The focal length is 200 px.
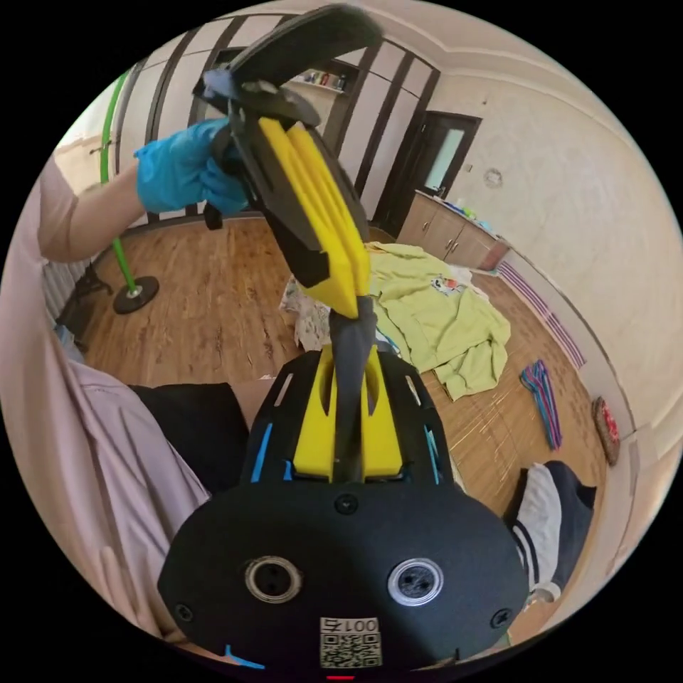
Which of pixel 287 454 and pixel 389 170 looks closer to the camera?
pixel 287 454

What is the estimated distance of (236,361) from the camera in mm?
982

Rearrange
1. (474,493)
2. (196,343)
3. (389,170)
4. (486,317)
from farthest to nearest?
1. (389,170)
2. (196,343)
3. (486,317)
4. (474,493)

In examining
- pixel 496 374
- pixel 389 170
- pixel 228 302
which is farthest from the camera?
pixel 389 170

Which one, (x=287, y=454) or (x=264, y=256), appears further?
(x=264, y=256)

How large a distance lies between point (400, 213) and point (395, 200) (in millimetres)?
263

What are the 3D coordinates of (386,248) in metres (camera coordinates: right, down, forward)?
(0.189, -0.436, 0.814)

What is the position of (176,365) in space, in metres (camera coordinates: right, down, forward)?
(-0.909, 0.099, 0.849)

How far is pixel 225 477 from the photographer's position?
16.9 cm

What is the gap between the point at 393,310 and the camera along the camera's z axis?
0.559m

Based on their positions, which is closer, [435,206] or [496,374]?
[496,374]

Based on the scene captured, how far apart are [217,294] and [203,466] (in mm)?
1390

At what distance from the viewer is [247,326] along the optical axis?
3.745 feet

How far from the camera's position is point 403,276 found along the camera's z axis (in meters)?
0.689

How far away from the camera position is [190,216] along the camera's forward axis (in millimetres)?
1768

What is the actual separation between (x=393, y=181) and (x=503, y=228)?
71.33 inches

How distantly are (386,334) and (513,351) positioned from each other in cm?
73.6

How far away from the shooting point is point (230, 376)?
3.031 feet

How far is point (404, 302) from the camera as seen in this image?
0.587 metres

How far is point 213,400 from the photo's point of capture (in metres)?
0.224

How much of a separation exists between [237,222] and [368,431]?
2.889 metres

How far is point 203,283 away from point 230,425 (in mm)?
1516

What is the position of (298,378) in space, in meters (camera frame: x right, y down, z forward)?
(-0.021, 0.014, 0.090)
